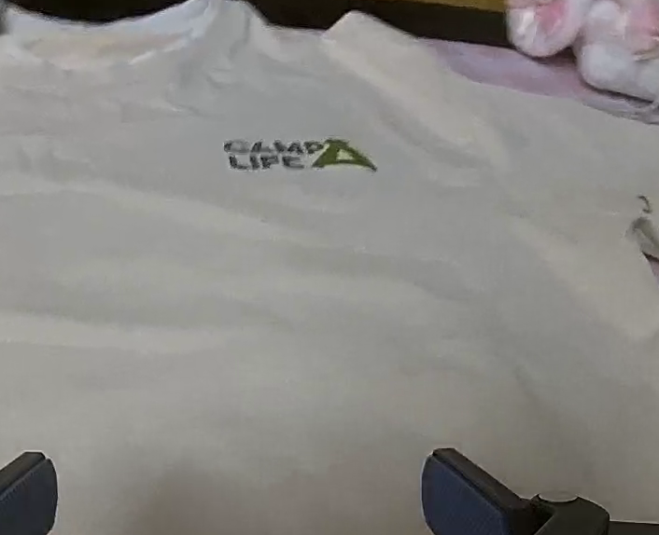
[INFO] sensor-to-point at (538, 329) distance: 28 cm
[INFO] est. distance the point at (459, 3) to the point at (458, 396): 41 cm
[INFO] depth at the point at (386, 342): 26 cm
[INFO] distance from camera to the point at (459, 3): 55 cm
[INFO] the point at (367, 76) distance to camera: 45 cm
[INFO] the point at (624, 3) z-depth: 49 cm
